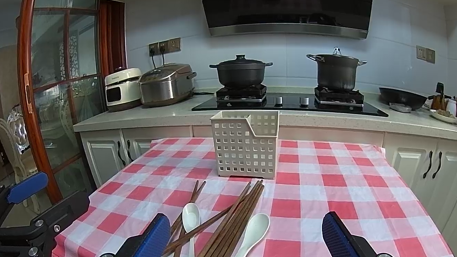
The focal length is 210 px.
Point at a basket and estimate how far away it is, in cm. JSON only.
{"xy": [245, 147], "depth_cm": 47.3}
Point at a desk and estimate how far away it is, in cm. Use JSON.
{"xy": [349, 208], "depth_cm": 37.7}
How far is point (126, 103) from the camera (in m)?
1.05
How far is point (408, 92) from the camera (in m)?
0.94
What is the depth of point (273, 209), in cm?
39.2
